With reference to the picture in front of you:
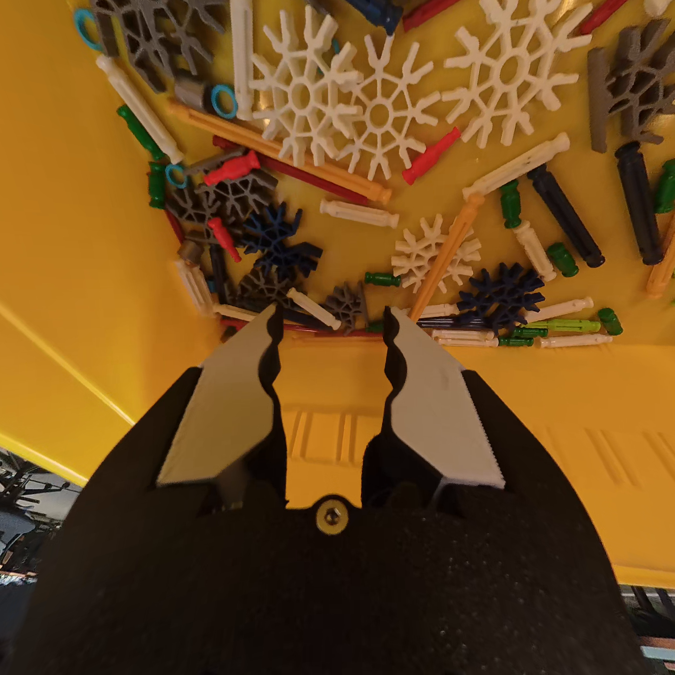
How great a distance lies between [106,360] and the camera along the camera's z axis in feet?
0.352

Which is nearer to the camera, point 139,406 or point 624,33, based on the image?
point 624,33

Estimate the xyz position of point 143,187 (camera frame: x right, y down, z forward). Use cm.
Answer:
(-8.0, -6.2, 11.8)

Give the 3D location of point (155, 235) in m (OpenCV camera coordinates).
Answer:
(-0.081, -0.045, 0.125)

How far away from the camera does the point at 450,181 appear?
108mm

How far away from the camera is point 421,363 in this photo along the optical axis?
0.096 metres

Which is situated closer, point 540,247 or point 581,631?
point 581,631

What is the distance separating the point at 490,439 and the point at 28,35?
0.166m

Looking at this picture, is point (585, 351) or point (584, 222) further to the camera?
point (585, 351)

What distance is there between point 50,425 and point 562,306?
0.214 meters

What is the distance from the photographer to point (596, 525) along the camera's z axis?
106mm

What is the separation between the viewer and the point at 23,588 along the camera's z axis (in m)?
4.101

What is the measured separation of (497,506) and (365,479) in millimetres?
73

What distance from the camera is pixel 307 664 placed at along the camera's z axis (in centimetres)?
3.7

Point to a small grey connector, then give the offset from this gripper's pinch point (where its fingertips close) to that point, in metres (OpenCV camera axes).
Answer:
(347, 303), offset (0.005, -0.004, -0.002)

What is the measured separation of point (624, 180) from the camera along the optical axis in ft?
0.329

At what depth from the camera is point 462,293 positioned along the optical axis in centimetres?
13.8

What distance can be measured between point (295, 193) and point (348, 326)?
75mm
